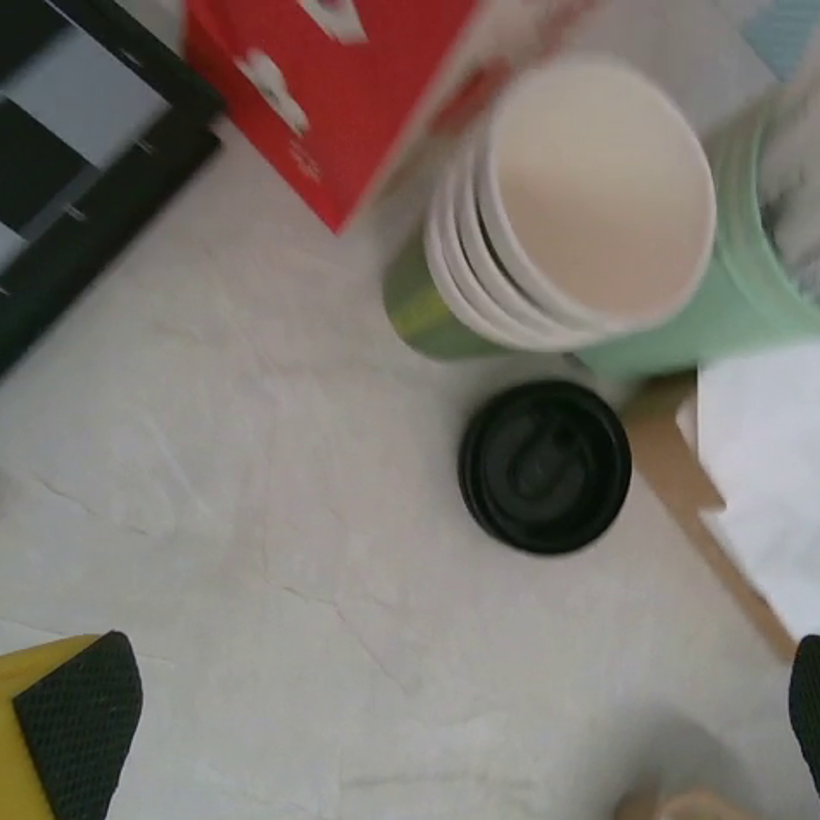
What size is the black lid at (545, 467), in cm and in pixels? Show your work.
True size ~ 8.8 cm
Opposite edges: (545, 382), (545, 555)
Size in pixels = 555 - 382 = 173 px
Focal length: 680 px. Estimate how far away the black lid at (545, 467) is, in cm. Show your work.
Depth = focal length * true size / size in pixels = 680 * 8.8 / 173 = 34.6 cm
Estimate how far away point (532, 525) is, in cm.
35.1
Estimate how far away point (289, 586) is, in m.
0.32
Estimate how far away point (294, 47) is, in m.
0.25
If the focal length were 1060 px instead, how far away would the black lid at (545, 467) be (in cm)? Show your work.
Depth = focal length * true size / size in pixels = 1060 * 8.8 / 173 = 53.9 cm
